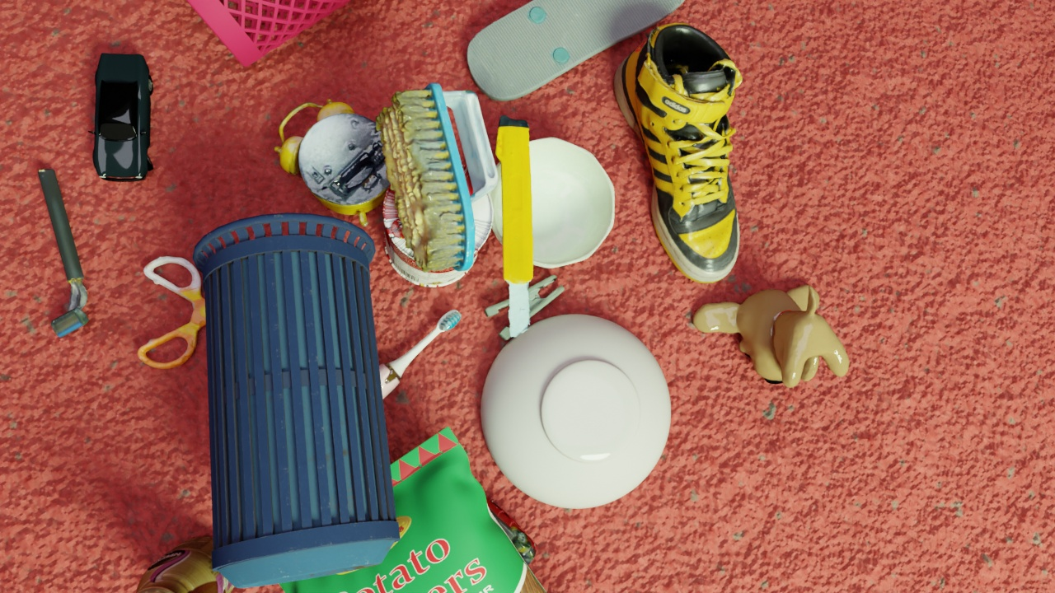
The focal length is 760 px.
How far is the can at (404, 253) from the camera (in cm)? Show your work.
Opposite edges: (383, 221), (492, 221)
Actual size across the line of sight ≈ 9.3 cm
Apparent size = 492 − 383 = 109 px
Depth = focal length × actual size / apparent size = 760 × 9.3 / 109 = 64.8 cm
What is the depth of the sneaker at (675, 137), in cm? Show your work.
Opposite edges: (685, 24), (682, 273)
Actual size across the line of sight ≈ 22.7 cm
Apparent size = √((685 − 682)² + (273 − 24)²) = 249 px
Depth = focal length × actual size / apparent size = 760 × 22.7 / 249 = 69.3 cm
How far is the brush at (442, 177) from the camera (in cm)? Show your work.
Opposite edges: (420, 89), (467, 270)
Actual size across the line of sight ≈ 14.0 cm
Apparent size = √((467 − 420)² + (270 − 89)²) = 187 px
Depth = focal length × actual size / apparent size = 760 × 14.0 / 187 = 56.9 cm
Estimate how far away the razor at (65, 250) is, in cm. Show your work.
Opposite edges: (52, 168), (68, 334)
Actual size across the line of sight ≈ 14.1 cm
Apparent size = √((68 − 52)² + (334 − 168)²) = 167 px
Depth = focal length × actual size / apparent size = 760 × 14.1 / 167 = 64.2 cm
